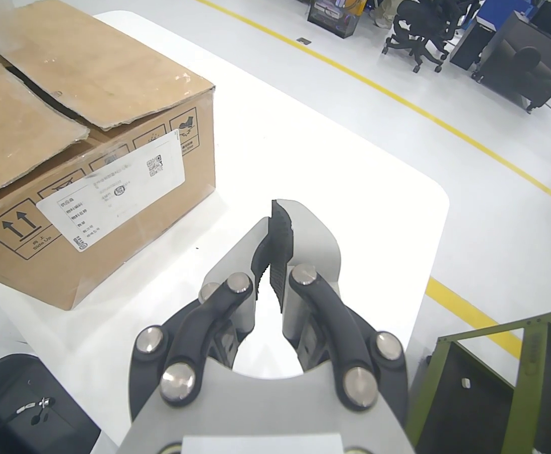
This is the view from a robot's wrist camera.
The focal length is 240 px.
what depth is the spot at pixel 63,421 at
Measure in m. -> Roughly 0.469 metres.
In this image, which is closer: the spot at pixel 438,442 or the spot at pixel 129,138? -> It's the spot at pixel 129,138.
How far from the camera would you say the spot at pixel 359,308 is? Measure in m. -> I'd say 0.322 metres.
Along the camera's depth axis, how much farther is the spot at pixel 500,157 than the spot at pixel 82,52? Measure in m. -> 1.587 metres, approximately.
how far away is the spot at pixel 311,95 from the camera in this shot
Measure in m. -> About 1.711 metres from the camera.
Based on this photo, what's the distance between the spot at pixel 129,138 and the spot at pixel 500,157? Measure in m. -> Around 2.551 metres, point to point.
